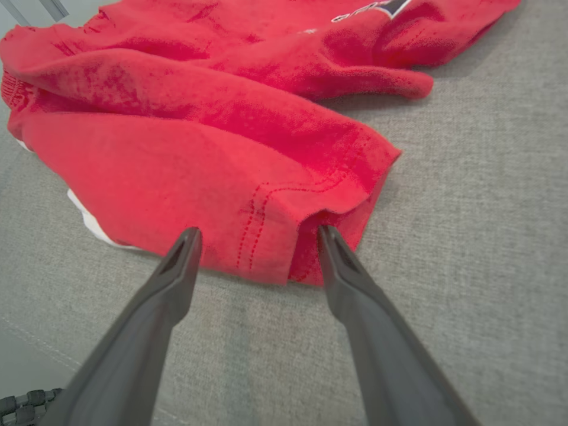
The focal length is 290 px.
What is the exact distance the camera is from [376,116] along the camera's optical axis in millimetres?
144

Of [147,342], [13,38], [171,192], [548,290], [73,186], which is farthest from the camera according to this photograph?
[13,38]

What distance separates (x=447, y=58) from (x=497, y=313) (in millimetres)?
118

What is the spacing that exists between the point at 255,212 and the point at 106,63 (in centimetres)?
12.3

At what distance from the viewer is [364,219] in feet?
0.40

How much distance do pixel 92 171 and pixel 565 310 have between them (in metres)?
0.20

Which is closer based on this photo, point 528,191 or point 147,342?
point 147,342

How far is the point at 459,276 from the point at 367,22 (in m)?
0.12

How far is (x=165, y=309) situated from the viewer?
74 mm

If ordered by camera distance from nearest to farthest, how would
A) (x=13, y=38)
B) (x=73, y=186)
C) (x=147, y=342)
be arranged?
(x=147, y=342) < (x=73, y=186) < (x=13, y=38)

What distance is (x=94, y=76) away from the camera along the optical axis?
15.1 centimetres

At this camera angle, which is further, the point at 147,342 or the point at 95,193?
the point at 95,193

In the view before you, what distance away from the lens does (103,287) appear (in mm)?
141

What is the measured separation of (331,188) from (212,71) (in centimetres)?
8.3

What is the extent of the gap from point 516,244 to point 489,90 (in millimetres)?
71

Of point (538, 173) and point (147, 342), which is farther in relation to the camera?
point (538, 173)

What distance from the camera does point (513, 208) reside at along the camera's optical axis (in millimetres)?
111

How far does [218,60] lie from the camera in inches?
6.31

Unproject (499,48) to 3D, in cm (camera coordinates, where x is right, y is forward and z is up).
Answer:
(10.2, 14.6, 7.8)

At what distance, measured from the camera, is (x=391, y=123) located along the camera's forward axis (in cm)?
13.9

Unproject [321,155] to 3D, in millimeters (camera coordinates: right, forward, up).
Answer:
(17, 135, 26)

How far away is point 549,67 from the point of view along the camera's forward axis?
135mm

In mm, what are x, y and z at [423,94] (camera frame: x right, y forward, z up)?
(64, 141, 54)
